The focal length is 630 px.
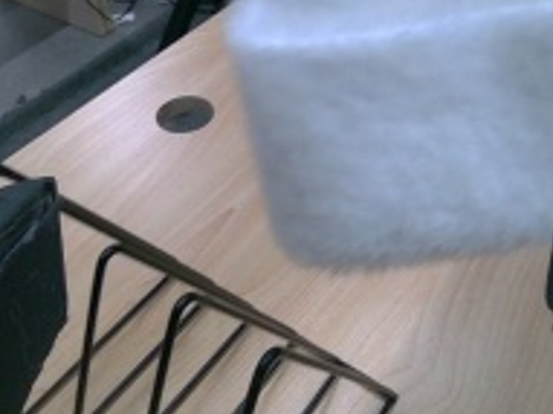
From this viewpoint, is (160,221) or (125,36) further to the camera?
(125,36)

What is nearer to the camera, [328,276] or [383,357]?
[383,357]

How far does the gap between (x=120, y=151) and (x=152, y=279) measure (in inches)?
5.26

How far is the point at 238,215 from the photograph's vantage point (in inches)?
17.50

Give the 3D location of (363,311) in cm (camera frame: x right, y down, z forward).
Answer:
(5.2, 6.2, 38.7)

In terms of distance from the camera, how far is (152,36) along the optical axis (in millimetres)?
1715

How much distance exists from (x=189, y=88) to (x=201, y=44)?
6.9cm

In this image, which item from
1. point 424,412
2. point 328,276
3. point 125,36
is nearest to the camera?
point 424,412

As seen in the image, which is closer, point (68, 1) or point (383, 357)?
point (383, 357)

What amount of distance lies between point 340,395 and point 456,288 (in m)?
0.10

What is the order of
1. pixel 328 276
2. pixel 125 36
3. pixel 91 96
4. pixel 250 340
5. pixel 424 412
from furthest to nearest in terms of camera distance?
pixel 125 36 > pixel 91 96 > pixel 328 276 > pixel 250 340 > pixel 424 412

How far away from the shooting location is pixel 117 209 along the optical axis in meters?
0.45

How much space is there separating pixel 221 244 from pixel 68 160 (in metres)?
0.16

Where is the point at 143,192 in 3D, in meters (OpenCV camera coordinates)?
(-0.099, -0.011, 0.463)

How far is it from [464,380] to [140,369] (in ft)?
0.60

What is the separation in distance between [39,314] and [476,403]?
30.7cm

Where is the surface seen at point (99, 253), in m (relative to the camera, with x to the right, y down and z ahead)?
(-0.121, 0.031, 0.426)

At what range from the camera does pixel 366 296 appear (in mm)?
394

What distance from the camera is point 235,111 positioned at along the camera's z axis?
0.53 metres

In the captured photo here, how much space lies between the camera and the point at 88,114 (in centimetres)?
53.2

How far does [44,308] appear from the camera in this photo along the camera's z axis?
88mm

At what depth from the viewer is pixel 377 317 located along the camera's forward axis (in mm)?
384

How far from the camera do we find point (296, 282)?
0.40m
